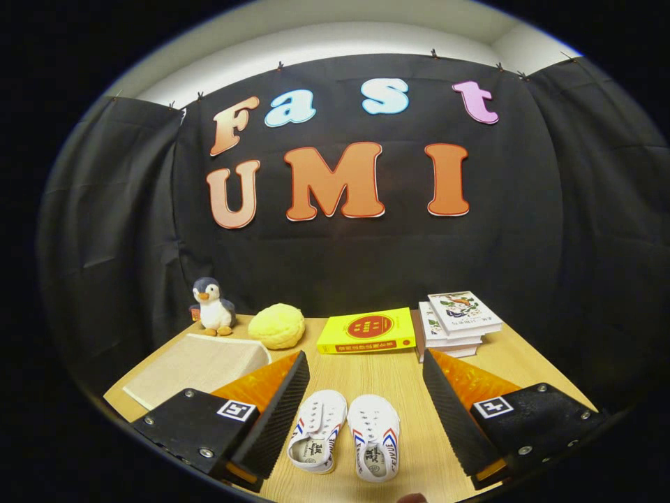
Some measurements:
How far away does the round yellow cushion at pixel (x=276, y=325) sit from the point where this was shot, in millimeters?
544 mm

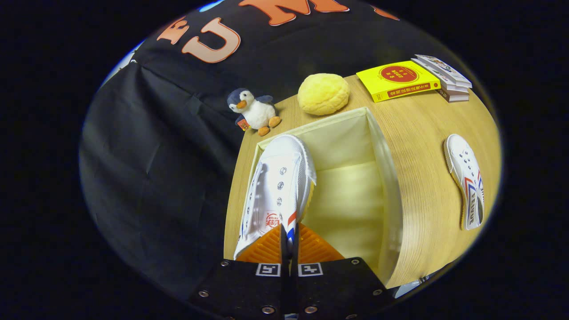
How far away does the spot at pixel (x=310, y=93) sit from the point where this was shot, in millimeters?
354 mm

